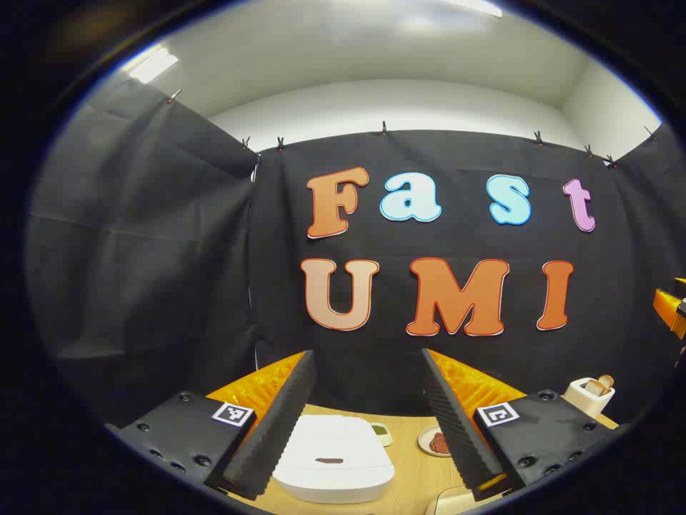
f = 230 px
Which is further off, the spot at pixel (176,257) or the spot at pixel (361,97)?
spot at pixel (361,97)
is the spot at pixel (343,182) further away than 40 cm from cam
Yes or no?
Yes
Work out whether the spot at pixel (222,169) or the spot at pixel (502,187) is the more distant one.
spot at pixel (222,169)
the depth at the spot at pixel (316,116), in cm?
155.7
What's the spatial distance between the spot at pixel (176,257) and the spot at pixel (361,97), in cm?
190.5
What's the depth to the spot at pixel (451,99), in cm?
138.9
